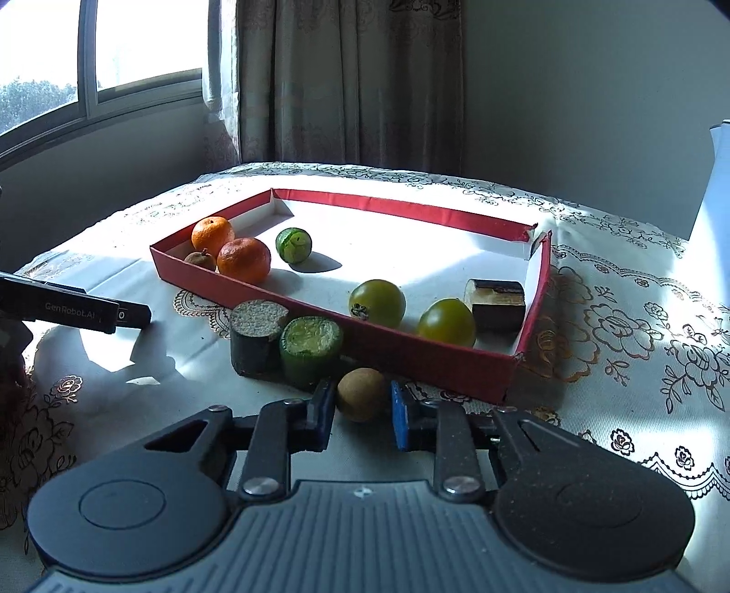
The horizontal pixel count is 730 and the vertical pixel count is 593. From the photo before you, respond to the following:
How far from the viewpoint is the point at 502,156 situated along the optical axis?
3.549ft

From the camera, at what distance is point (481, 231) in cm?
30.8

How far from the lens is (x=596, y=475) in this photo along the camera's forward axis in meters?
0.050

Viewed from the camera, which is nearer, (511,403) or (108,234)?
(511,403)

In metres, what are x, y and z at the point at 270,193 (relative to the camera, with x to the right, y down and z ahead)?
(-0.113, -0.138, 0.401)

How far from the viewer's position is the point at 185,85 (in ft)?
2.368

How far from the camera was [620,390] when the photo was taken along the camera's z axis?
0.164 meters

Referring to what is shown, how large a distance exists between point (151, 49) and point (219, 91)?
0.304 meters

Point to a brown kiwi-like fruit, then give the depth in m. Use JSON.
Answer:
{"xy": [362, 395], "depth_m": 0.124}

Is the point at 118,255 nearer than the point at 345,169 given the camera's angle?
Yes

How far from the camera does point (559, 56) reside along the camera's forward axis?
29.48 inches

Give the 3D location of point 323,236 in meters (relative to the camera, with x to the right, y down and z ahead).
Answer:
(-0.039, -0.069, 0.346)

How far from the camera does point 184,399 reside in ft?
0.566

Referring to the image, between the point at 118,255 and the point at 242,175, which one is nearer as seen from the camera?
the point at 118,255

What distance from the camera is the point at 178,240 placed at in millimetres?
299

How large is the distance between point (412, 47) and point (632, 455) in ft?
4.085

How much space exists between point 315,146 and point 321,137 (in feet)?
0.100

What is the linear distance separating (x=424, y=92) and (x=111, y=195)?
1056 mm
